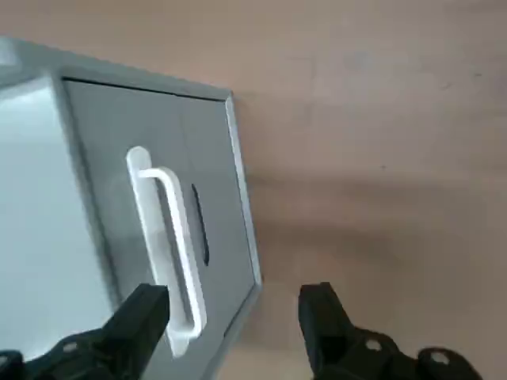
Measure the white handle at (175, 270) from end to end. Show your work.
Real size ≈ 18.0 cm
Edge pixels: (148, 152), (192, 339)
Apparent size = √((192 - 148)² + (339 - 152)²) = 192 px
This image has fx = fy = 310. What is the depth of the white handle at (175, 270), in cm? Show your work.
Depth = focal length · real size / apparent size = 310 · 18.0 / 192 = 29.1 cm
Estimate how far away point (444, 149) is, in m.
0.42
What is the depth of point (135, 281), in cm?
25.4
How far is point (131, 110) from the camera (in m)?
0.27
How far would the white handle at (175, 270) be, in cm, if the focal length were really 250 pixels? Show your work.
Depth = focal length · real size / apparent size = 250 · 18.0 / 192 = 23.4 cm
